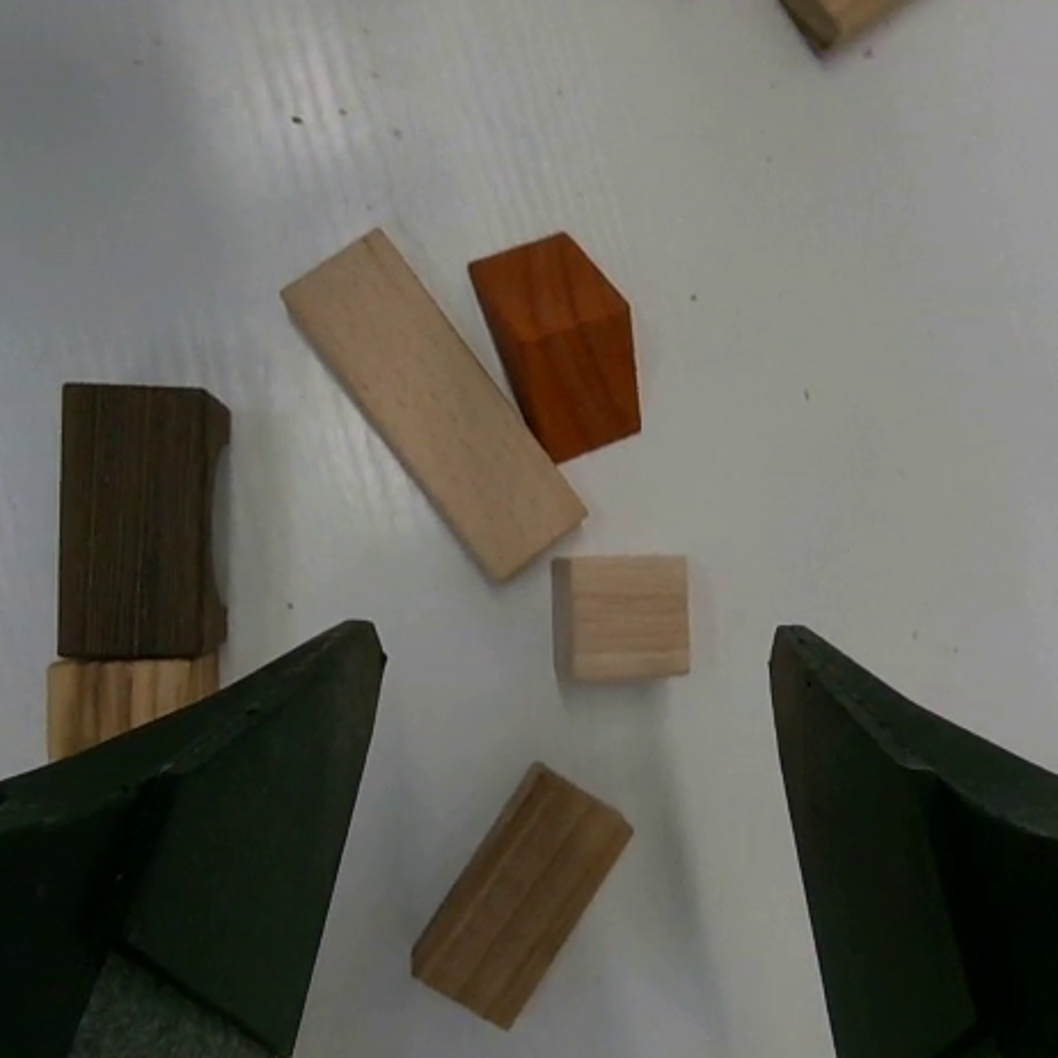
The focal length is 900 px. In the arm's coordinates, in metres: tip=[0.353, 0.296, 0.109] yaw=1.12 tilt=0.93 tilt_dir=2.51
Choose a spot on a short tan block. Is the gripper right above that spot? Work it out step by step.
Short tan block: at (619, 603)
Going straight down, the gripper lands at: (504, 615)
Gap right in the picture ≈ 0.025 m
Gap up in the picture ≈ 0.004 m
Picture right, in the arm's axes = (cos(yaw), sin(yaw)) = (cos(1.12), sin(1.12)) = (0.436, 0.900)
Picture up, in the arm's axes = (-sin(yaw), cos(yaw)) = (-0.900, 0.436)
Move = gap right × picture right + gap up × picture up = 0.025 × (0.436, 0.900) + 0.004 × (-0.900, 0.436) = (0.007, 0.024) m
Target = tip + move = (0.353, 0.296) + (0.007, 0.024) = (0.360, 0.320) m
Distance to move = √(0.007² + 0.024²) = 0.025 m
Lined up (within 0.02 m)? 0.025 ≥ 0.02, so no
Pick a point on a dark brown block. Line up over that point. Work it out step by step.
Dark brown block: at (140, 445)
Going straight down, the gripper lands at: (504, 615)
Gap right in the picture ≈ -0.084 m
Gap up in the picture ≈ 0.040 m
Picture right, in the arm's axes = (cos(yaw), sin(yaw)) = (cos(1.12), sin(1.12)) = (0.436, 0.900)
Picture up, in the arm's axes = (-sin(yaw), cos(yaw)) = (-0.900, 0.436)
Move = gap right × picture right + gap up × picture up = -0.084 × (0.436, 0.900) + 0.040 × (-0.900, 0.436) = (-0.073, -0.058) m
Target = tip + move = (0.353, 0.296) + (-0.073, -0.058) = (0.280, 0.238) m
Distance to move = √((-0.073)² + (-0.058)²) = 0.093 m
Lined up to begin with (within 0.02 m)? 0.093 ≥ 0.02, so no
